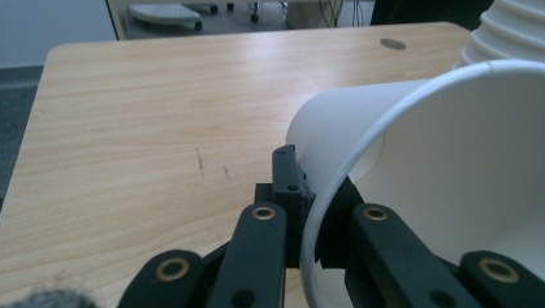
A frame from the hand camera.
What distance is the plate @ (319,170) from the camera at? There isn't a plate in this view.
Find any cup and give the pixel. (451,166)
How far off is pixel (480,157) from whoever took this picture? Approx. 133 mm.
